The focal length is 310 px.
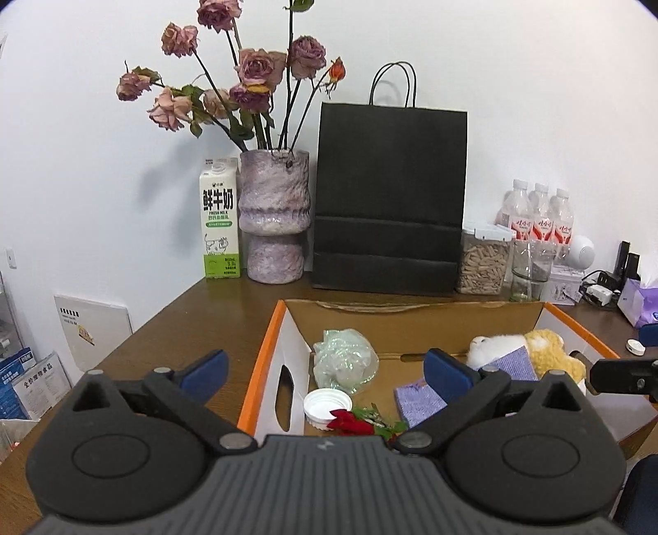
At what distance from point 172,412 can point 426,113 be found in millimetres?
531

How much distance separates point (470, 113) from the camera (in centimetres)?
52.3

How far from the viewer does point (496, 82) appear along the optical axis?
0.488 m

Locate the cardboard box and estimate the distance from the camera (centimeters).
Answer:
(263,361), 21.1 centimeters

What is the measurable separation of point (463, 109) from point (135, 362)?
2.346ft

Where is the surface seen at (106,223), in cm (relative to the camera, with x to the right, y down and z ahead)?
(-62.4, -14.8, 70.1)

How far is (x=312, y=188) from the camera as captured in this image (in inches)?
22.58

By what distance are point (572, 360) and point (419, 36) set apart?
2.106 feet

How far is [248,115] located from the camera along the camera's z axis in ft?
1.559

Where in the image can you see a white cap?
[325,405]

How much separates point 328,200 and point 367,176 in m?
0.078

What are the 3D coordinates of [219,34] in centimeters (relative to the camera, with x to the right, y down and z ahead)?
(-24.6, -55.6, 51.5)

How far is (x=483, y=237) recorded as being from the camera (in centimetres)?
48.9

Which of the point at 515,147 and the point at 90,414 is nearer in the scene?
the point at 90,414

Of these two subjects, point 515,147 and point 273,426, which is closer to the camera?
point 273,426

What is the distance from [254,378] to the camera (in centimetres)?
19.3

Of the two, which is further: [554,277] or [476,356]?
[554,277]

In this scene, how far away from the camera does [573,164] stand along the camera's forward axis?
51.2 centimetres

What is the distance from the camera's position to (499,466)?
4.5 centimetres
